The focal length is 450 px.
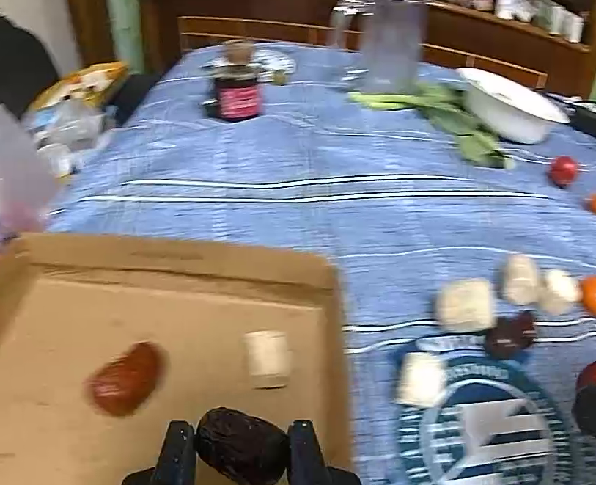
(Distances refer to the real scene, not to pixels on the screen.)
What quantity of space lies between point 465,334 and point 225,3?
1.107m

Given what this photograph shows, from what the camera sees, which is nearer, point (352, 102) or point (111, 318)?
point (111, 318)

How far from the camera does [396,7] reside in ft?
1.586

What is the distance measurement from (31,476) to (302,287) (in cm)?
18.8

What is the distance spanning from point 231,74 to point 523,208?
1.065ft

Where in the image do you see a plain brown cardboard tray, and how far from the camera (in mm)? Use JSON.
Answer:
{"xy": [67, 424], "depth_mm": 190}

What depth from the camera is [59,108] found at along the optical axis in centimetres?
90.8

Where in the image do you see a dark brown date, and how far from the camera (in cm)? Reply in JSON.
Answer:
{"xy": [243, 457], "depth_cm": 10.4}

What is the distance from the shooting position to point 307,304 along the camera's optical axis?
281mm

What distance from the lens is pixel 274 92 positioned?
1.841ft

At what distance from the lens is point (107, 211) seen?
1.115ft

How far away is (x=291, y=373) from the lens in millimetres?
237

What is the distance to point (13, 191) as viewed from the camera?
2.027ft

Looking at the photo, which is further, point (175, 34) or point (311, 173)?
point (175, 34)

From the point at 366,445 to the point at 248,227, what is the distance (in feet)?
0.626

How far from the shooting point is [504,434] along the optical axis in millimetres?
221

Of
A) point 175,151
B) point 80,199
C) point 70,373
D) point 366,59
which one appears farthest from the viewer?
point 366,59

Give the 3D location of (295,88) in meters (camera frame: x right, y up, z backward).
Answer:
(0.000, 0.207, -0.581)

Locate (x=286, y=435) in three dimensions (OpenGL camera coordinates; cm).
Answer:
(-0.2, -5.1, -11.2)
